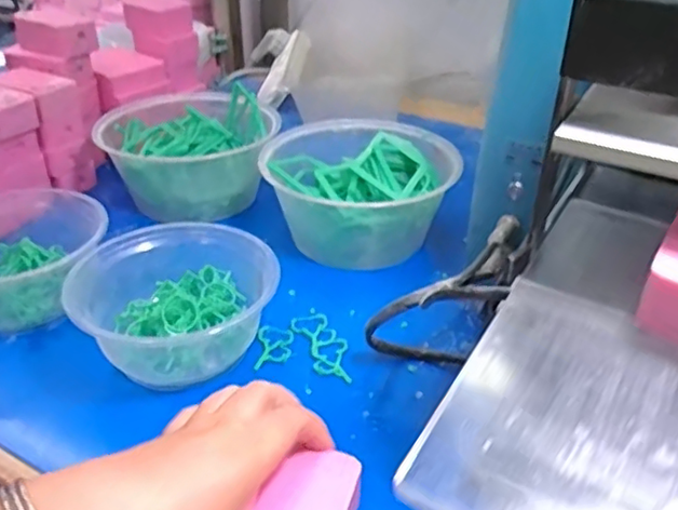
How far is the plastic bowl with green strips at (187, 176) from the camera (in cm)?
64.2
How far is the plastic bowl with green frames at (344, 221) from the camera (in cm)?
58.0
